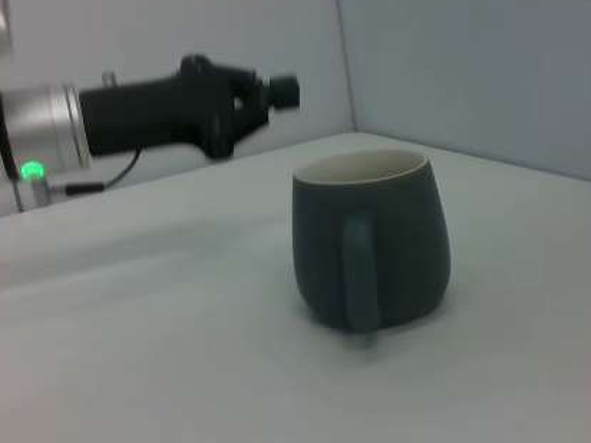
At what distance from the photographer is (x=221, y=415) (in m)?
0.429

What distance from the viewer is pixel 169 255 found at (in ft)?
2.200

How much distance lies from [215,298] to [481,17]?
14.55 inches

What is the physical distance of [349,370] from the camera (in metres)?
0.454

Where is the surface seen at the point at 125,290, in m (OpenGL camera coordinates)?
(-0.118, -0.048, -0.614)

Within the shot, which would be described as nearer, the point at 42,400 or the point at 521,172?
the point at 42,400

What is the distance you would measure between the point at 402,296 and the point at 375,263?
32mm

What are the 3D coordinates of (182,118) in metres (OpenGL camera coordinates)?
(-0.074, 0.068, -0.577)

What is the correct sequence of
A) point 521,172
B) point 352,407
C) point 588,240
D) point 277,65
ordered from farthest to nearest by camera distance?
1. point 277,65
2. point 521,172
3. point 588,240
4. point 352,407

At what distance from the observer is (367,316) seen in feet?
1.520

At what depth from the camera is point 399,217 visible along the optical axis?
1.564ft

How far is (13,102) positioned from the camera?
0.545 meters

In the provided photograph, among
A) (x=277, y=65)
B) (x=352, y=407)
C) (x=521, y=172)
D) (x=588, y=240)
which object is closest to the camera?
(x=352, y=407)

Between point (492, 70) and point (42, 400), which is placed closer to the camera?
point (42, 400)

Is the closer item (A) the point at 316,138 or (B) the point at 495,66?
(B) the point at 495,66

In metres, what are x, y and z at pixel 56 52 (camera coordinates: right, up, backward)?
(-0.231, 0.165, -0.858)

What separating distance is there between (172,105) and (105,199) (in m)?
0.312

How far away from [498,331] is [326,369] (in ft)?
0.317

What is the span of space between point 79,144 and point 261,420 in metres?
0.230

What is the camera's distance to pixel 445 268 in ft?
1.657

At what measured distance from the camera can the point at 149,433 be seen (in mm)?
422

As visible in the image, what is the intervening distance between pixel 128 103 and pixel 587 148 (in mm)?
366

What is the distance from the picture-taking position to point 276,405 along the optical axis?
1.412 ft
